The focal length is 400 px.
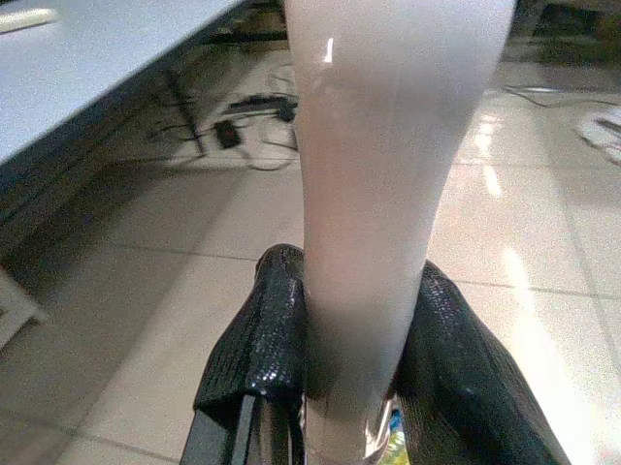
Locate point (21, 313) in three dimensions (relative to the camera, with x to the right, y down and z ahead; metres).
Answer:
(-0.686, 0.187, 0.919)

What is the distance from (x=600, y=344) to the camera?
78.1cm

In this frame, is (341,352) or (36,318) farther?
(36,318)

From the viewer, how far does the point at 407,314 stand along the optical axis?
67mm

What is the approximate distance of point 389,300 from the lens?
0.206 feet

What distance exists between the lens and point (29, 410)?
841mm

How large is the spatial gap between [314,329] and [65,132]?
0.35 meters

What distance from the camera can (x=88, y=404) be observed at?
0.83m

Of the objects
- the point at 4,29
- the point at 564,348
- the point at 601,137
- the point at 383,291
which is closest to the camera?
the point at 383,291

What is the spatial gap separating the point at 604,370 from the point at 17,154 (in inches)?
37.29

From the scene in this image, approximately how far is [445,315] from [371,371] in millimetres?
17

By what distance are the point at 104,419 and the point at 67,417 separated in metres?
0.09

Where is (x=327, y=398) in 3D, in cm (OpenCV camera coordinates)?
(0.2, 3.1, 7.5)

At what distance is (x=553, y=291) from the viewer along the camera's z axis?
878 millimetres

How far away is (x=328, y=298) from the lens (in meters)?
0.06

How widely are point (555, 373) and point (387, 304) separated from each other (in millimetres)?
858

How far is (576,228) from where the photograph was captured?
1002mm

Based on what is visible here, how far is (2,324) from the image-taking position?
885 mm

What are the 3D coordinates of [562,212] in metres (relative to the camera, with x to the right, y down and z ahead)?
(0.660, -0.056, 1.048)

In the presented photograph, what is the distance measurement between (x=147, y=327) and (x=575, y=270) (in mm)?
1008

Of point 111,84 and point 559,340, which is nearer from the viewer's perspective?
point 111,84

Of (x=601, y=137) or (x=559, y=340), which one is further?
(x=601, y=137)

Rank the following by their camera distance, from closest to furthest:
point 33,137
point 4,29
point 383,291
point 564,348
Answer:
point 383,291 → point 33,137 → point 4,29 → point 564,348
